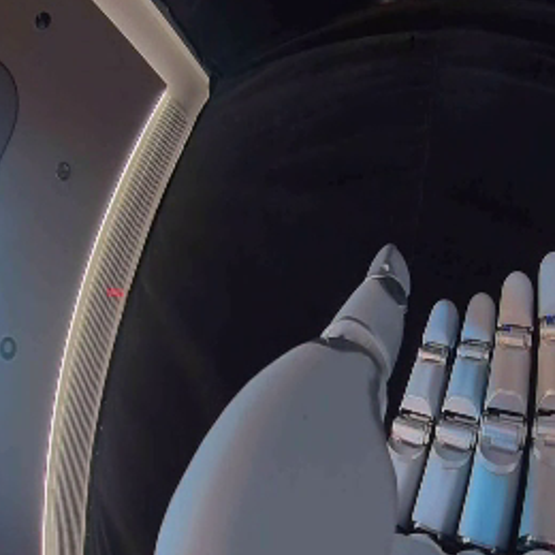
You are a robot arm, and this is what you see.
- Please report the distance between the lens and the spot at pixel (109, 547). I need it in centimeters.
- 75 centimeters
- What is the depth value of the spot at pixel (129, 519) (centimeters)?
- 72 centimeters
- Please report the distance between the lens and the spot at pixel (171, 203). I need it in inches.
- 49 inches
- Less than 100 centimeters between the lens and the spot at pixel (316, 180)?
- yep
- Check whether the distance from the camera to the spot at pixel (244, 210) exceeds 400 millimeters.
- yep
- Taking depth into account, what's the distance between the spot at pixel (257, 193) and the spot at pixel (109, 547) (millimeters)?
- 1022 millimeters
